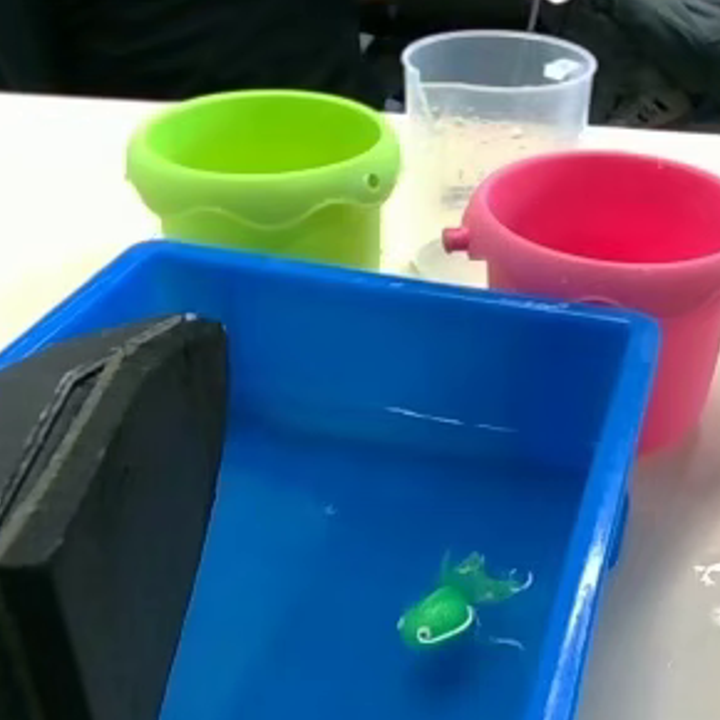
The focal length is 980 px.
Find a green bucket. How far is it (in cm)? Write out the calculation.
Pixel: (254, 189)
Edge pixels: (131, 146), (390, 190)
Size in pixels = sqrt((390 - 131)**2 + (190 - 146)**2) = 263 px
Physical size ~ 10.7 cm
Distance = focal length * physical size / size in pixels = 980 * 10.7 / 263 = 39.9 cm
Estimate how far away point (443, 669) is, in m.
0.27
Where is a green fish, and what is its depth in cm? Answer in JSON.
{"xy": [440, 619], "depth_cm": 27.9}
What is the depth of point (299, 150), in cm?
45.6
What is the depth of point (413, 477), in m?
0.35
